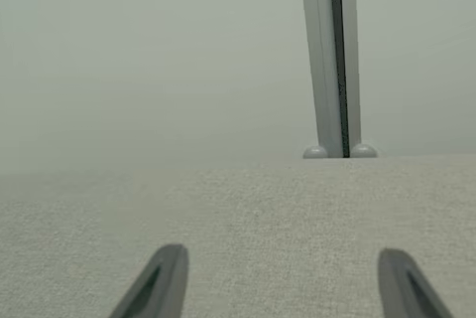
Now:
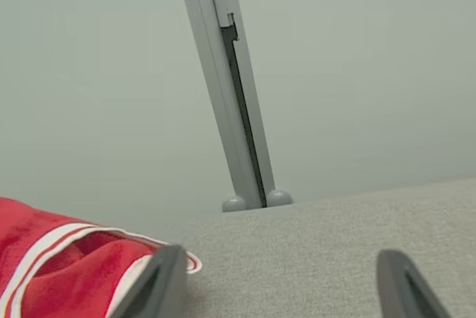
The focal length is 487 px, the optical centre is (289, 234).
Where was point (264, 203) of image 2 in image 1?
[346, 154]
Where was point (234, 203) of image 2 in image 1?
[315, 152]
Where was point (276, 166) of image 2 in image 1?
[364, 118]
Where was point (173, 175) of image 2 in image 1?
[258, 116]
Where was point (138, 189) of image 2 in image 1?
[221, 127]
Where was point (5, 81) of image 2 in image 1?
[102, 3]
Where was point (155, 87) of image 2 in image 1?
[252, 22]
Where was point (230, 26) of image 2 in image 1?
out of view
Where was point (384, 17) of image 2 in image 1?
out of view
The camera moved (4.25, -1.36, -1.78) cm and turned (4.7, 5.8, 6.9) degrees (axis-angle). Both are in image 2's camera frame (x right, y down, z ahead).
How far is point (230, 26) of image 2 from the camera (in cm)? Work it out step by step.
Same point in image 1: out of view, so can't triangulate
Depth: about 64.4 cm
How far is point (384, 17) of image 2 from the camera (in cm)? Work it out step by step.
Same point in image 1: out of view, so can't triangulate
Depth: about 61.9 cm
